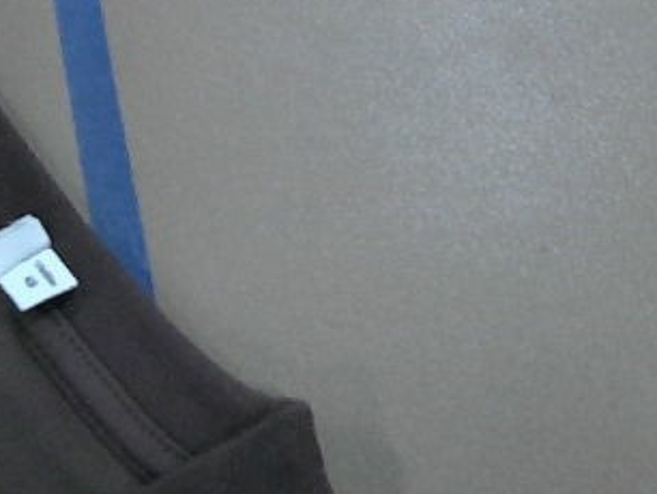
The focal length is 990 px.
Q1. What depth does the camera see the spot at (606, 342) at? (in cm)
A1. ~19 cm

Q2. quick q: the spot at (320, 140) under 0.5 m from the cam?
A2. yes

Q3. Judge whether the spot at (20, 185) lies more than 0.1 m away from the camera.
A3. yes

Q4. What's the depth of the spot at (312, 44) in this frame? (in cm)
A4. ~21 cm

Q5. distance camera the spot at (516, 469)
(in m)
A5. ~0.18 m

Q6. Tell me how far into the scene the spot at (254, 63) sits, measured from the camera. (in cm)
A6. ~21 cm

